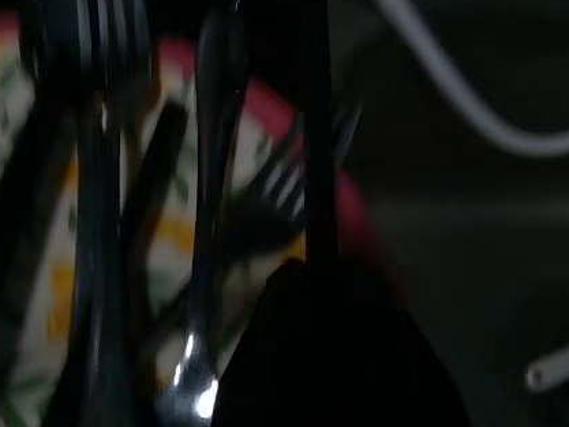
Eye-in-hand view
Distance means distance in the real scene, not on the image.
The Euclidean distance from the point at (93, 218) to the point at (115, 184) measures 1.2 cm.
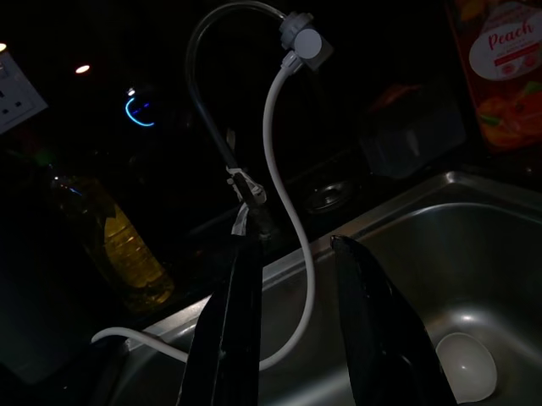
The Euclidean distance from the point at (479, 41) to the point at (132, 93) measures 42.6 cm.
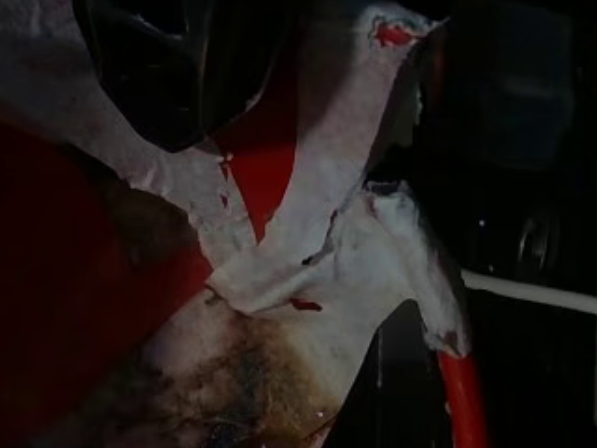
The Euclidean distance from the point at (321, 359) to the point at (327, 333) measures 0.5 cm.
